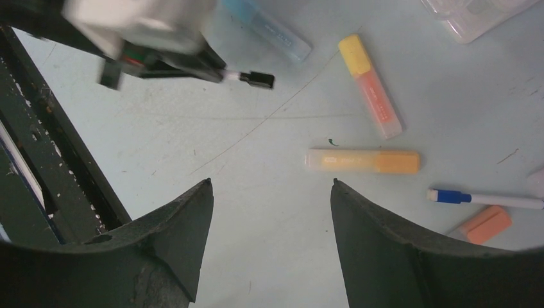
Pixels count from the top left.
Which lateral direction should the end effector move to get clear of the orange highlighter at x=350, y=46?
a) left
b) right
Answer: a)
which way do i move the gripper sideways to get away from the yellow highlighter at x=380, y=162?
a) right
b) left
Answer: b)
